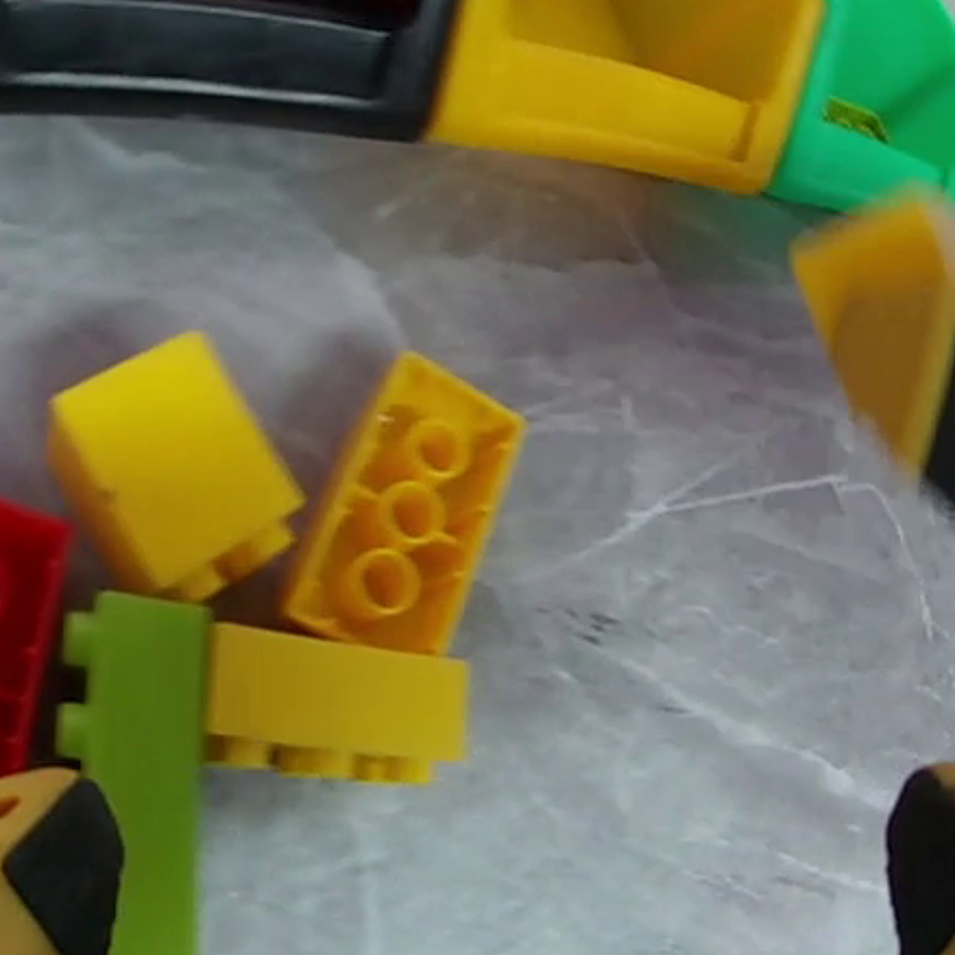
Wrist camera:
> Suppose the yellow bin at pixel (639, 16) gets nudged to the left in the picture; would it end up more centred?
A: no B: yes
B
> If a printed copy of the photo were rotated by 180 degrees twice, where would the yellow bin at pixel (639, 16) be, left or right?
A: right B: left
A
